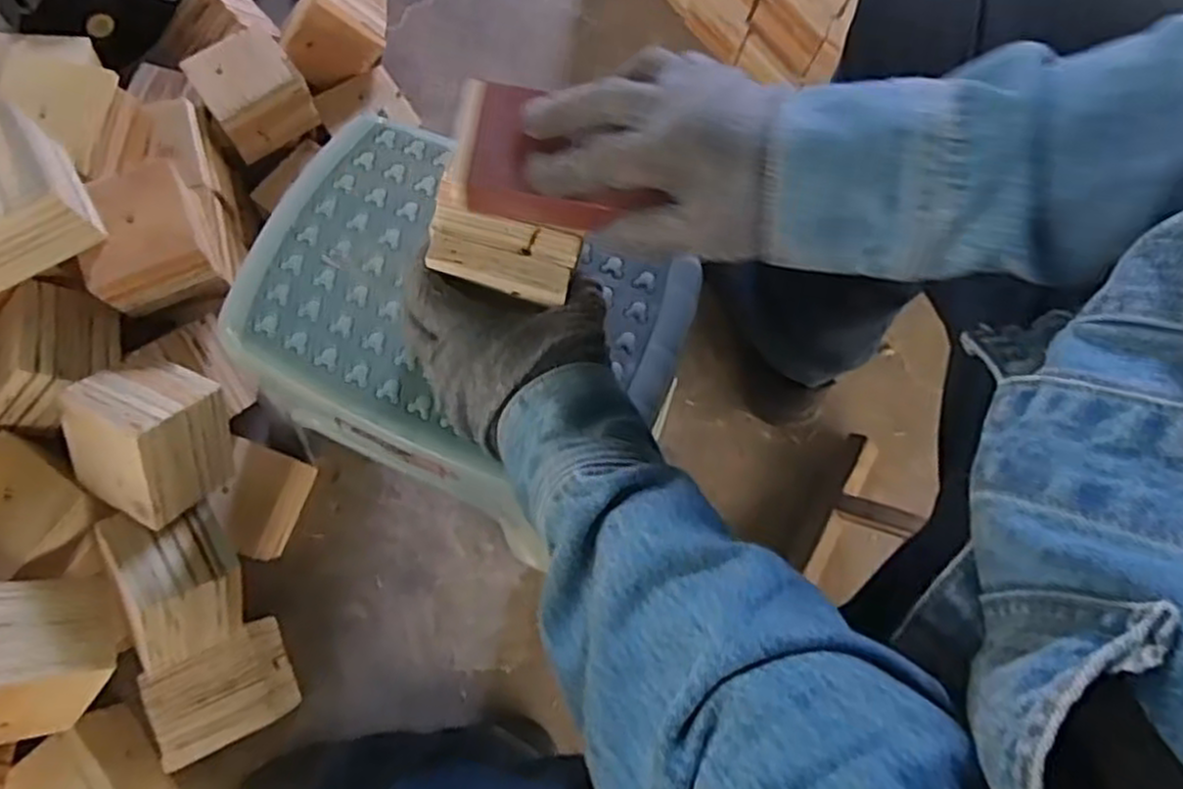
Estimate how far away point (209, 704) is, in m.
0.635
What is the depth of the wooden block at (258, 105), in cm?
79.9
